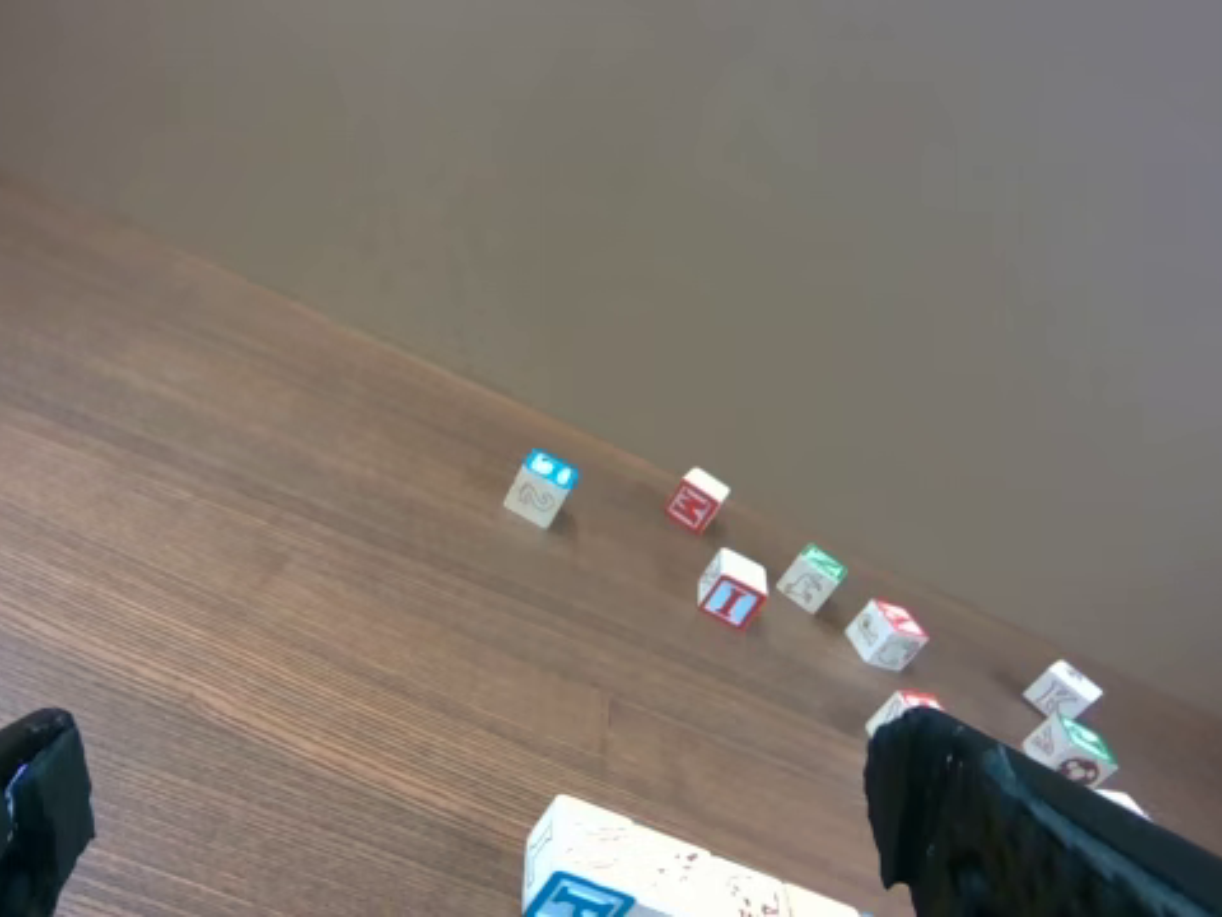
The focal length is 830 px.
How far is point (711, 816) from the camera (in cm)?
35.2
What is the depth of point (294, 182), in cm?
58.1
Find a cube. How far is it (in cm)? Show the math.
Pixel: (884, 632)
Edge pixels: (861, 615), (911, 658)
Size in the image = √((911 - 861)² + (658 - 615)²) = 66 px
Real size ≈ 3.9 cm
Depth = focal length · real size / size in the image = 830 · 3.9 / 66 = 49.0 cm
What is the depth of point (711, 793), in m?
0.364
